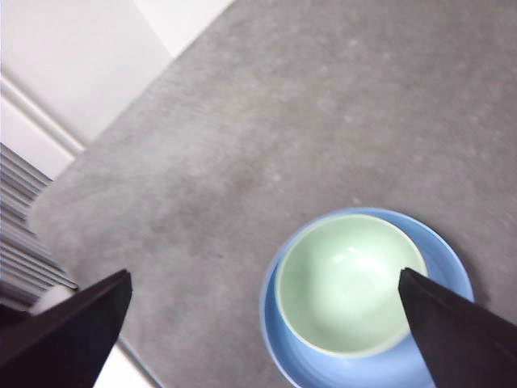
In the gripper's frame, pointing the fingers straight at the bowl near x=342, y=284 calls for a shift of 3 in right and 6 in down.
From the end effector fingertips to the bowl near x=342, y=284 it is 11 in.
